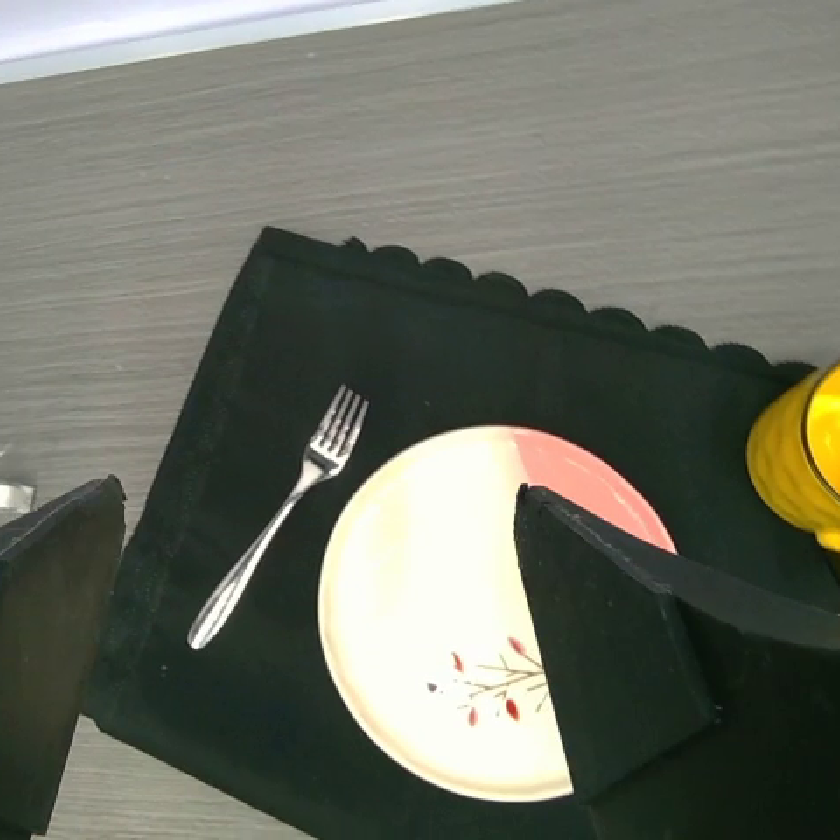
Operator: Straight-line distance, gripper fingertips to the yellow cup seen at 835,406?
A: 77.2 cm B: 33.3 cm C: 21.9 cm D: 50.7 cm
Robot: B
